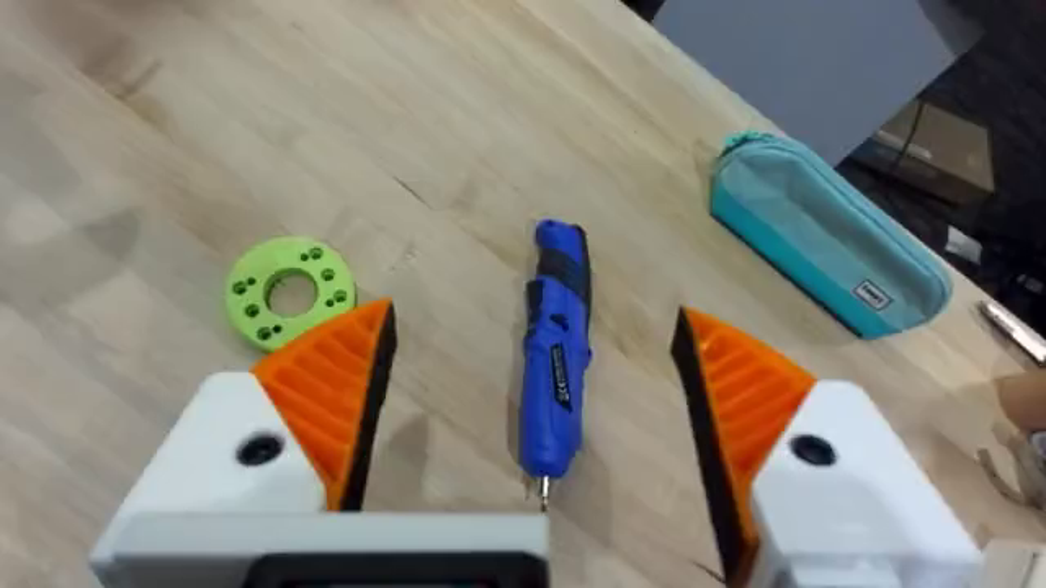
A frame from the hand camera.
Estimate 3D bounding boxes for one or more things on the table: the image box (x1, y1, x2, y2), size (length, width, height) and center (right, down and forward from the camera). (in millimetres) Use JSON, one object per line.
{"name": "blue electric screwdriver", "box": [520, 219, 592, 511], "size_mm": [200, 46, 45], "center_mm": [20, 46, 438]}

